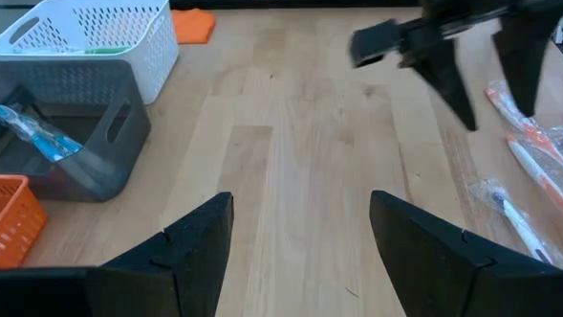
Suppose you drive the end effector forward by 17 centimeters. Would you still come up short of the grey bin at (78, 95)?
yes
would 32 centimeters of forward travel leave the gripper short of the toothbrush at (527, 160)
no
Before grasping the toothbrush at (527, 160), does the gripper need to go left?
no
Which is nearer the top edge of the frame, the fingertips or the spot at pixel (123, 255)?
the fingertips
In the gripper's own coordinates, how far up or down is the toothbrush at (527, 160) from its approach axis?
down by 6.1 centimeters
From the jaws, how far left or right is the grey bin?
left by 25.4 centimeters
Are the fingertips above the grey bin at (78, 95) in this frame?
no
